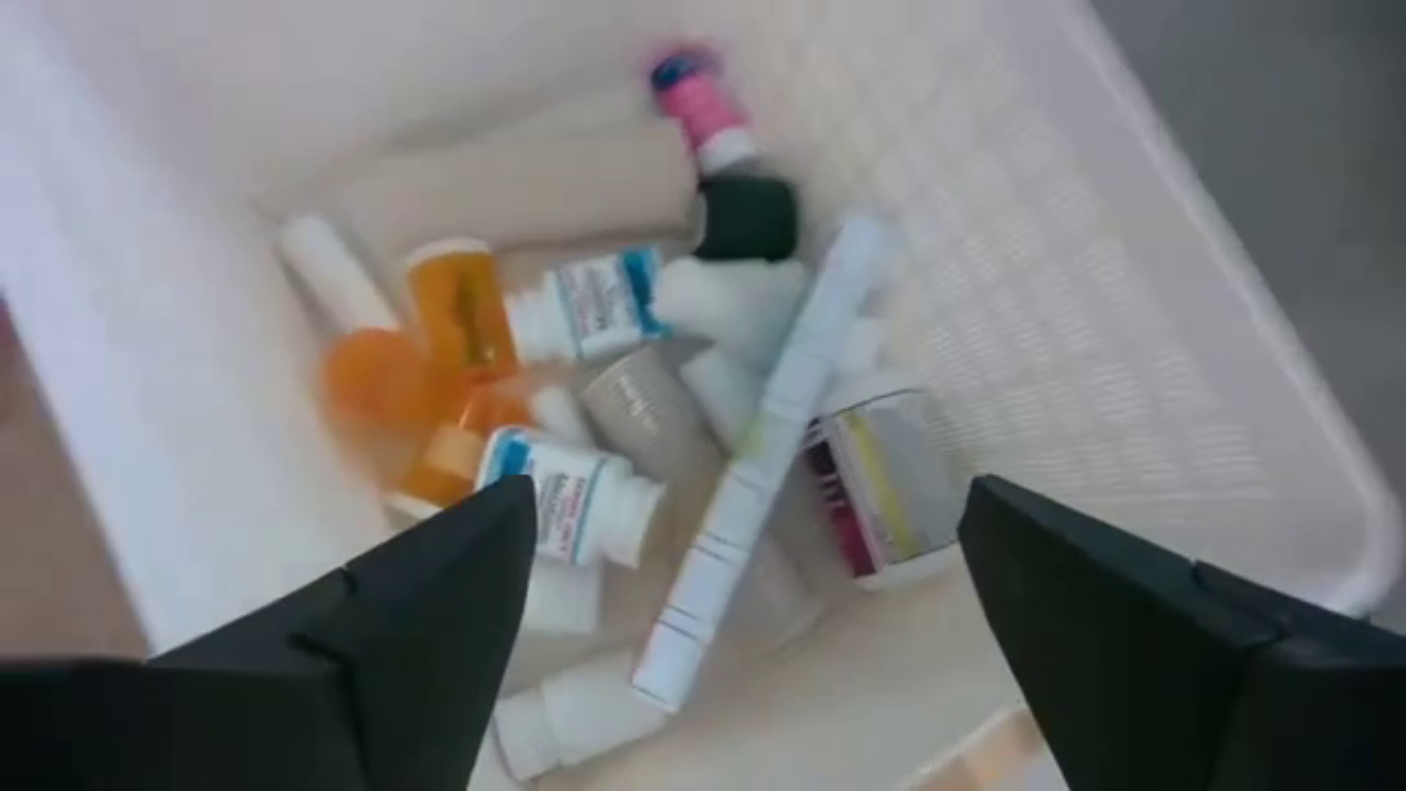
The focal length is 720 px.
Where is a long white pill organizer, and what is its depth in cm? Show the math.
Position in the image: (734, 519)
Edges: (653, 701), (869, 220)
Span in the image = sqrt((869 - 653)**2 + (701 - 220)**2) = 527 px
Actual span ~ 25.3 cm
Depth = focal length * actual span / span in the image = 720 * 25.3 / 527 = 34.6 cm
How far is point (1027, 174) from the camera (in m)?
0.271
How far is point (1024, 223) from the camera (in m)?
0.281
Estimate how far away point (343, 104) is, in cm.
33.9
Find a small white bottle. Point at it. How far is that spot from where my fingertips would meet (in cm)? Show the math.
Where the fingertips would meet: pixel (769, 517), depth ~ 10.9 cm
Small white bottle: pixel (598, 504), depth ~ 31.2 cm
Ahead = object depth - fingertip depth = 31.2 - 10.9 = 20.3 cm
Right of the fingertips ~ -5.4 cm
Down from the fingertips ~ 2.9 cm
Total distance = sqrt(ahead**2 + right**2 + down**2) = sqrt(20.3**2 + (-5.4)**2 + 2.9**2) = 21.2 cm
